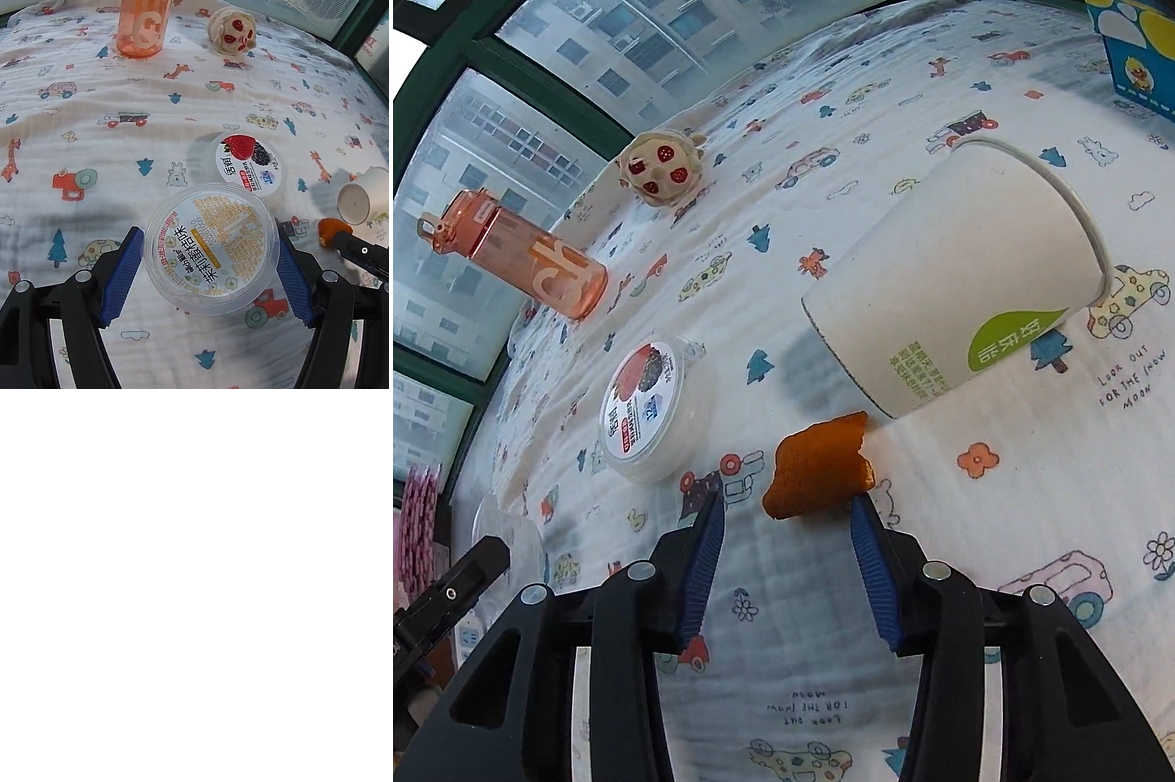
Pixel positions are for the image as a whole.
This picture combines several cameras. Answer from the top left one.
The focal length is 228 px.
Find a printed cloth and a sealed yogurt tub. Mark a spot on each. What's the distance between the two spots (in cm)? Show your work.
Printed cloth: at (40, 141), depth: about 18.8 cm
Sealed yogurt tub: at (248, 165), depth: about 22.7 cm
Offset in the image plane: about 21.7 cm
Depth offset = 22.7 - 18.8 = 3.9 cm
Straight-line distance = sqrt(offset in the image plane^2 + depth offset^2) = sqrt(21.7^2 + 3.9^2) = 22.0 cm
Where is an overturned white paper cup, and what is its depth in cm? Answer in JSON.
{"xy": [369, 195], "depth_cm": 21.3}
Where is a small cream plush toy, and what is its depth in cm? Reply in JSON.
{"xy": [234, 31], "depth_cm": 32.2}
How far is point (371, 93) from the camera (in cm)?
56.3
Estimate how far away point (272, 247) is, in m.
0.107
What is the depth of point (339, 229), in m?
0.215
